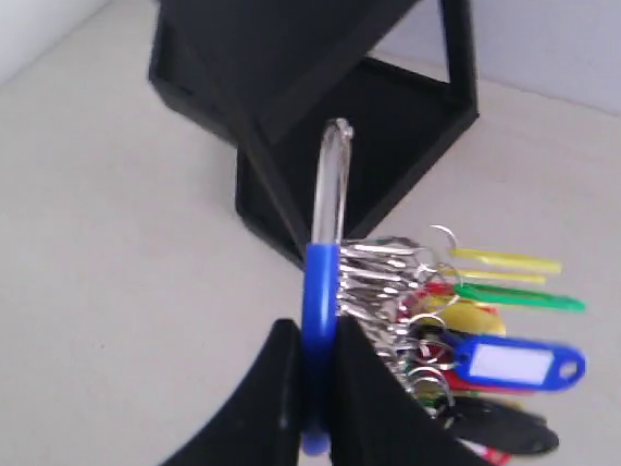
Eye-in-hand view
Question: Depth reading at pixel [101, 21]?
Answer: 33.0 inches

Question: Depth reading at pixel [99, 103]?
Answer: 27.2 inches

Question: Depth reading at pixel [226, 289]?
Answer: 18.3 inches

